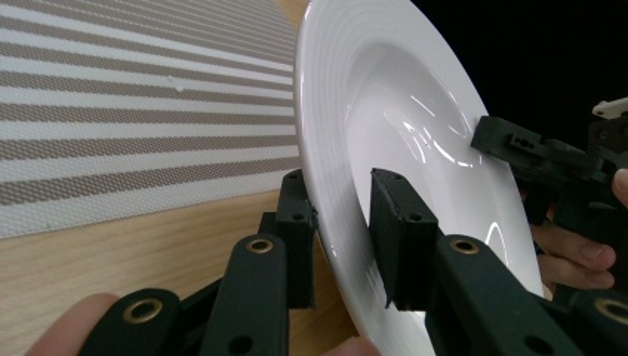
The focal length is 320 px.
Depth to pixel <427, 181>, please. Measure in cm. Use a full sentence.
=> In this image, the depth of pixel <427, 181> is roughly 20 cm.
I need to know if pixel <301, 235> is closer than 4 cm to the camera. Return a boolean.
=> False
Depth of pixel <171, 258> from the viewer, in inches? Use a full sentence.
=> Seen from the camera, pixel <171, 258> lies at a depth of 6 in.
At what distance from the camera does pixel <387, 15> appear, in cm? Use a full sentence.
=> In camera coordinates, pixel <387, 15> has a depth of 17 cm.
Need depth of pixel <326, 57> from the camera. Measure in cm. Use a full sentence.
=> Looking through the camera, pixel <326, 57> is about 10 cm away.
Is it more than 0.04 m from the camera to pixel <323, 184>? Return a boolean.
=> True
